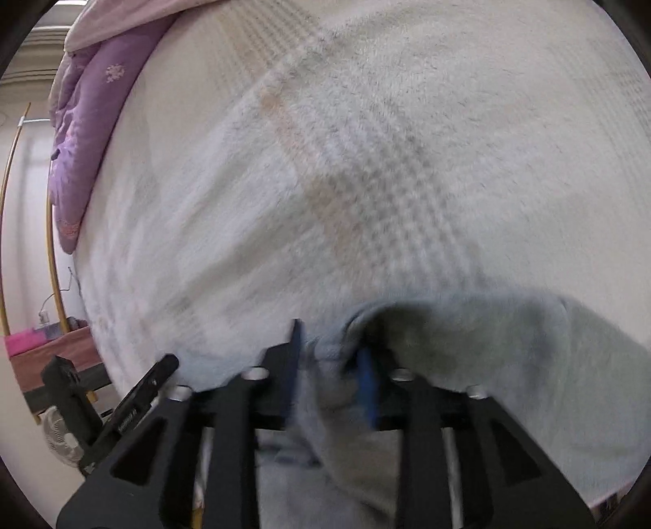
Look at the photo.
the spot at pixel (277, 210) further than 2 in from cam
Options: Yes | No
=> Yes
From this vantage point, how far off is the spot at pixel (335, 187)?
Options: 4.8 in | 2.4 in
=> 4.8 in
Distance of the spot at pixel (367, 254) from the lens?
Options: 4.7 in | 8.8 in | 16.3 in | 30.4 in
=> 4.7 in
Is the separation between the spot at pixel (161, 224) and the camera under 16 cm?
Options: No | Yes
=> No
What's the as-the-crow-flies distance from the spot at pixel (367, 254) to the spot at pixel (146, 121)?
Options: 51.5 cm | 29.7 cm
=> 29.7 cm
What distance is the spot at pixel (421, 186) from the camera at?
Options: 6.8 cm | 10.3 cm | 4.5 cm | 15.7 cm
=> 10.3 cm
